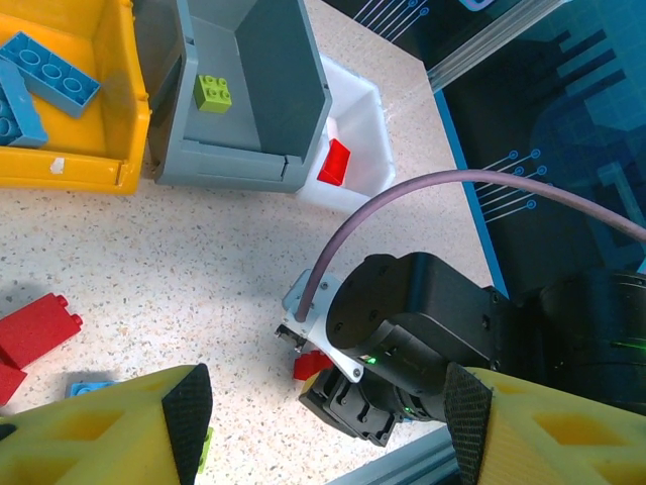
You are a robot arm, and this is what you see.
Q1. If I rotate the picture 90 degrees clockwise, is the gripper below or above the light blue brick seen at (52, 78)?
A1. below

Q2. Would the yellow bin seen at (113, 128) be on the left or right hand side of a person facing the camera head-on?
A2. right

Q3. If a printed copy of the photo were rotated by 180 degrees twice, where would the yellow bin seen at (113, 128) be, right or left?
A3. left

